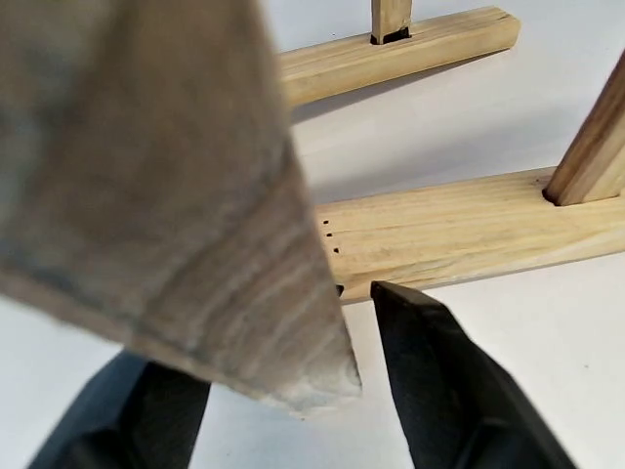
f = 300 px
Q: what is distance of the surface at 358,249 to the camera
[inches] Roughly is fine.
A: 5 inches.
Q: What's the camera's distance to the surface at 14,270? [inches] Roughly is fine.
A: 2 inches.
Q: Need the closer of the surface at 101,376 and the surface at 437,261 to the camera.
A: The surface at 101,376.
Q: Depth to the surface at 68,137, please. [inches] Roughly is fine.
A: 2 inches.
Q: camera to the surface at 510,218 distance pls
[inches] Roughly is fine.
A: 5 inches.
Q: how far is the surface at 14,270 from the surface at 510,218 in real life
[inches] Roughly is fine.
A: 6 inches.
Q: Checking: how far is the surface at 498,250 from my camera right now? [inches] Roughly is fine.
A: 5 inches.
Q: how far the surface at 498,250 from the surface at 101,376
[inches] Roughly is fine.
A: 5 inches.
